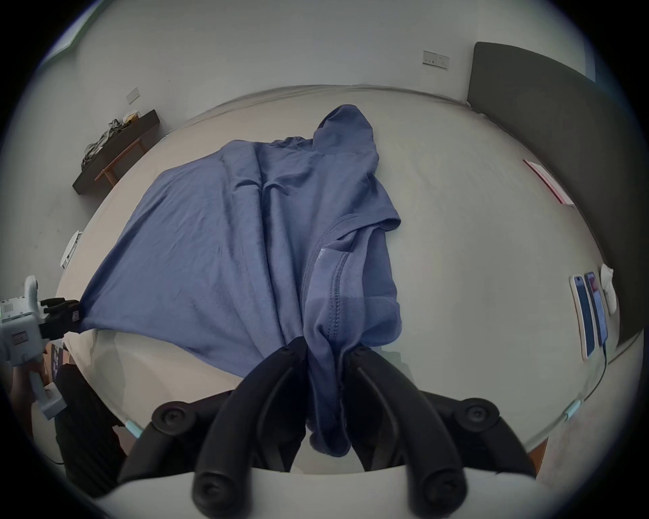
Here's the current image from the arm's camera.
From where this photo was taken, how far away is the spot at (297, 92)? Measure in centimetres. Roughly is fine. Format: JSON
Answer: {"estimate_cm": 74}
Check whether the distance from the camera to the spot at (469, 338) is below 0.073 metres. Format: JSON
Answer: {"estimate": false}
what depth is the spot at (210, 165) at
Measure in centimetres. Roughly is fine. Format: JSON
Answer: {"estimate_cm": 33}
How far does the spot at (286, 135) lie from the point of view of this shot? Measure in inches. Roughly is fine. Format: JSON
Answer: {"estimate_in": 15}
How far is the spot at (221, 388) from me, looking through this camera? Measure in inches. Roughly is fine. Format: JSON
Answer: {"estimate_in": 5}
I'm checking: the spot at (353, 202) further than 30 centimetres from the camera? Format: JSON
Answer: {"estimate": false}
